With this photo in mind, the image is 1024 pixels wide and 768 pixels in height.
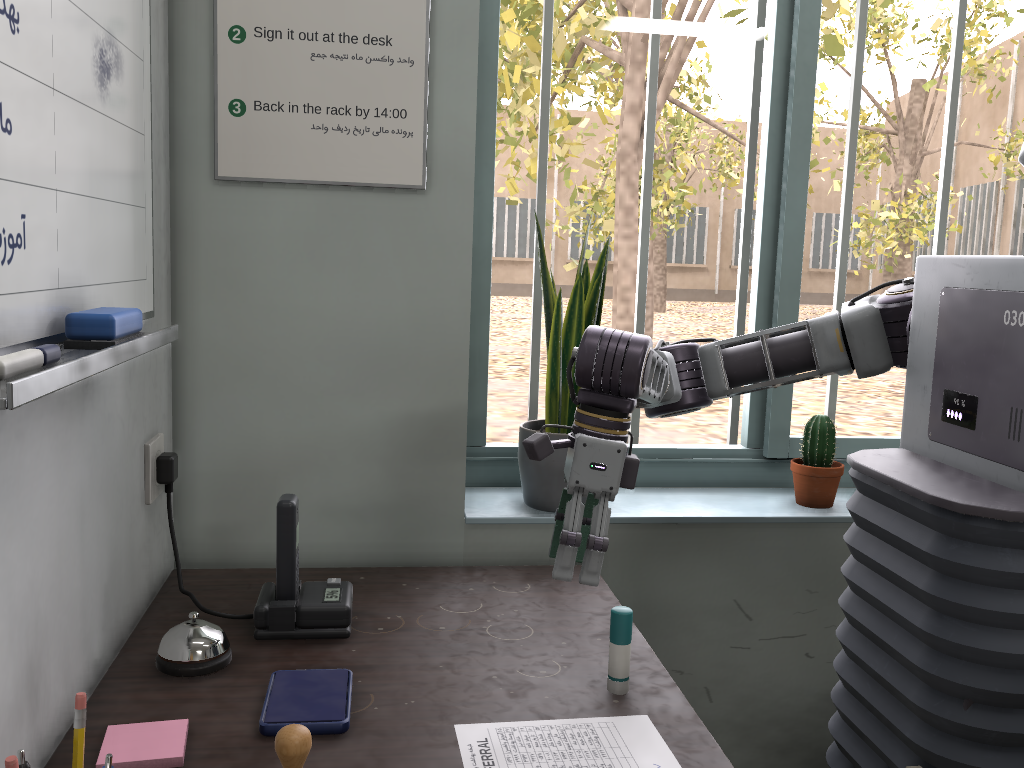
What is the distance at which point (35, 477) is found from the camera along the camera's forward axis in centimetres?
87.2

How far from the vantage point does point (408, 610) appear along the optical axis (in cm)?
131.5

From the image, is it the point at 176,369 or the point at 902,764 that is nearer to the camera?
the point at 902,764

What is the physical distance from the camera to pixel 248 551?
1.496 m

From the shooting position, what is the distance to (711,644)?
5.333 feet

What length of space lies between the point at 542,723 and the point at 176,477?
2.086ft

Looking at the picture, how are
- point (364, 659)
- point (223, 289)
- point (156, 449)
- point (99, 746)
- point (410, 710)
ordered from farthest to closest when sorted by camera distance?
point (223, 289), point (156, 449), point (364, 659), point (410, 710), point (99, 746)

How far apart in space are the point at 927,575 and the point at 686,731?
30.6 centimetres

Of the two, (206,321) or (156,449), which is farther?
(206,321)

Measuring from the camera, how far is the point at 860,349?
132.6 cm

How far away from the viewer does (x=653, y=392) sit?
1.213 meters

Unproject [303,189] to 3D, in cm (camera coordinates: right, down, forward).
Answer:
(-31.3, -29.2, 143.5)

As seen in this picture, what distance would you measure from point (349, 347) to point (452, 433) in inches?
8.28

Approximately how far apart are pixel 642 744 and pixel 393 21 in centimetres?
105.2

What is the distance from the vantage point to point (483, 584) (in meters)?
1.431

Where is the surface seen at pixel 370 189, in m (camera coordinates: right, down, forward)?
(-0.214, -0.295, 1.448)

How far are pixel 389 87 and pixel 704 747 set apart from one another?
100.5 cm

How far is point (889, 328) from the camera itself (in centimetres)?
131.5

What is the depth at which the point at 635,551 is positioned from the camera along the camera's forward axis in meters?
1.584

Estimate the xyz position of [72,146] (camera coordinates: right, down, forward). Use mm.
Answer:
(-424, -229, 921)

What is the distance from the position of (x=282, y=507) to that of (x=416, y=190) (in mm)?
538

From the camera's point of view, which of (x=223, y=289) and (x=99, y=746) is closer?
(x=99, y=746)

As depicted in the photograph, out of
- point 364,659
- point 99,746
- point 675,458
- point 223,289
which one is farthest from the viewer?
point 675,458
